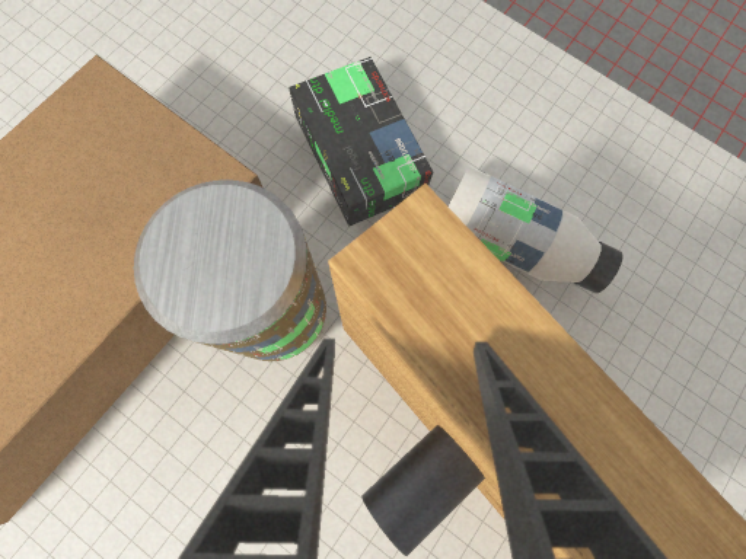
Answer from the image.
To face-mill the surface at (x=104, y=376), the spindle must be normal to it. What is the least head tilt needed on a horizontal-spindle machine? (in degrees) 0
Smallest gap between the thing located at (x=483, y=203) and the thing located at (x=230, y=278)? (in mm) 81
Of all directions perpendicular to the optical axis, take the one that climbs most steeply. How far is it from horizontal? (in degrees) 14
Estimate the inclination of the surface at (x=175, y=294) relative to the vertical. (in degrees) 90
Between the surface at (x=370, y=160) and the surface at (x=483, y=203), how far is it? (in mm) 74
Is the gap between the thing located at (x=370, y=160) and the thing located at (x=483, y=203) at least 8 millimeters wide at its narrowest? yes
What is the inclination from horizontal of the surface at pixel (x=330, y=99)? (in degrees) 0
